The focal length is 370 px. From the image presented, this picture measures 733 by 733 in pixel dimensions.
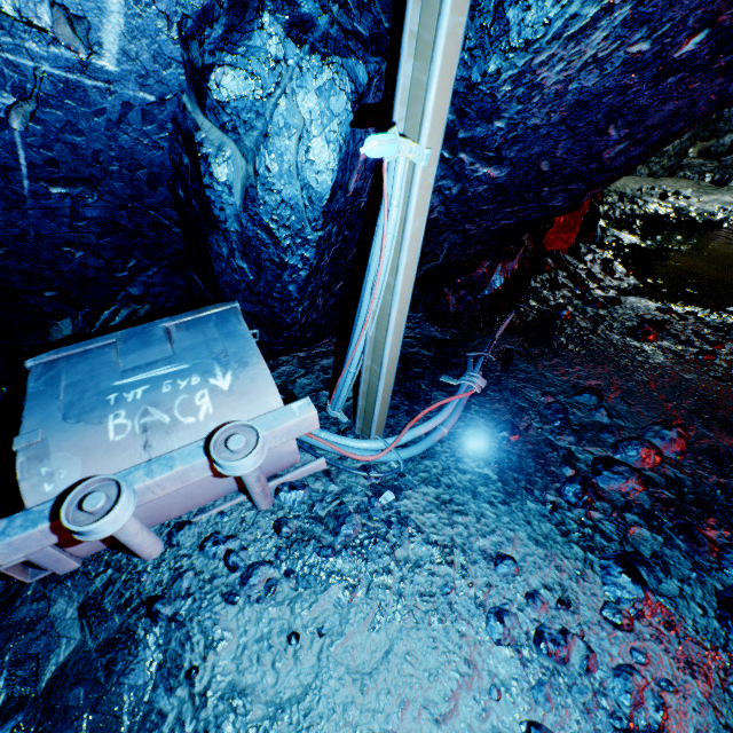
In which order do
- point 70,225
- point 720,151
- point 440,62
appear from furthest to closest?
point 720,151 > point 70,225 > point 440,62

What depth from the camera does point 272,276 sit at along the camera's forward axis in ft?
8.17

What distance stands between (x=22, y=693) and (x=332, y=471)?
1.77 meters

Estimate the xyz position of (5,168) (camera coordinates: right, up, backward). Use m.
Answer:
(-1.79, 0.98, -1.82)

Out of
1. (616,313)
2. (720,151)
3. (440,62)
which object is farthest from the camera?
(720,151)

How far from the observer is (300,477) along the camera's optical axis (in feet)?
8.24

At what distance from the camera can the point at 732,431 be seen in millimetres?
3039

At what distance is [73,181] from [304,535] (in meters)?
2.37

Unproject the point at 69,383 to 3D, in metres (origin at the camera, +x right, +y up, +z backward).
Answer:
(-1.78, -0.10, -2.19)

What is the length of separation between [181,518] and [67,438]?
78cm

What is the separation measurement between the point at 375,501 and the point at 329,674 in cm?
89

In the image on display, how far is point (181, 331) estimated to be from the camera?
253 cm

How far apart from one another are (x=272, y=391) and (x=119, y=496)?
893mm

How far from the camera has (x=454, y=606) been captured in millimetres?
1913

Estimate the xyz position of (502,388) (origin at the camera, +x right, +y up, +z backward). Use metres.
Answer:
(1.25, -0.21, -3.37)

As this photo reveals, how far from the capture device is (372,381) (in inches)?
96.7

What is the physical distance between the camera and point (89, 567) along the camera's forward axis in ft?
6.64

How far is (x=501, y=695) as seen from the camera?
164 centimetres

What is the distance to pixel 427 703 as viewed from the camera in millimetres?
1612

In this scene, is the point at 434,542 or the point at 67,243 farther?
the point at 67,243

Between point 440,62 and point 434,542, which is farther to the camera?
point 434,542

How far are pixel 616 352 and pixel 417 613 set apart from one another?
3.52m
